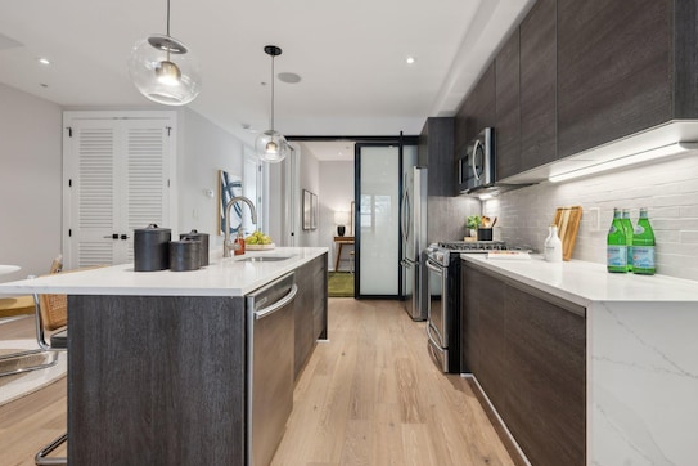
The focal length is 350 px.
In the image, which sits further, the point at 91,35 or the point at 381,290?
the point at 381,290

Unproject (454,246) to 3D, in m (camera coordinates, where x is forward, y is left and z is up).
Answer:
(2.80, -0.85, -0.11)

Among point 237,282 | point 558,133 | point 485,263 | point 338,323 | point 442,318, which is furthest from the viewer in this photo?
point 338,323

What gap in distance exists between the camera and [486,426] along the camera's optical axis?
6.28 feet

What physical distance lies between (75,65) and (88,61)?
8.4 inches

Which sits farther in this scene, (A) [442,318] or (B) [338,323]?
(B) [338,323]

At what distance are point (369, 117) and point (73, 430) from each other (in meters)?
4.39

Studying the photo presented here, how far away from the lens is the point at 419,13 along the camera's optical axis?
2449mm

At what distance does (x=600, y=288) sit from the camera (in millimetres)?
1149

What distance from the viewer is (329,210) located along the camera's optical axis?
8303 mm

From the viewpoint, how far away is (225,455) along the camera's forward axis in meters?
1.28

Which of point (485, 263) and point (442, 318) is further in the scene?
point (442, 318)

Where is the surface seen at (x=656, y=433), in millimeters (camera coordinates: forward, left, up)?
(1009, -904, -585)

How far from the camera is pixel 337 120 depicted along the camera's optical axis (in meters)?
4.94

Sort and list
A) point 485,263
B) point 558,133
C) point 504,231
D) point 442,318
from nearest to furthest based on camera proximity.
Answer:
point 558,133, point 485,263, point 442,318, point 504,231

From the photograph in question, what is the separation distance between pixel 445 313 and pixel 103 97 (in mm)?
4666

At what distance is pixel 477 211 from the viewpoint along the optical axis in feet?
13.5

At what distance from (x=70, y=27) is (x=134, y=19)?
585 mm

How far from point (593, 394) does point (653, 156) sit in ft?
3.52

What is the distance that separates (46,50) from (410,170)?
3653 millimetres

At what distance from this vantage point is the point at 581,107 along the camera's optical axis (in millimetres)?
1448

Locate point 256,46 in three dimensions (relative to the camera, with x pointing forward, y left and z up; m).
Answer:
(2.99, 0.77, 1.57)

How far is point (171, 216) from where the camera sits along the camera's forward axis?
15.6ft
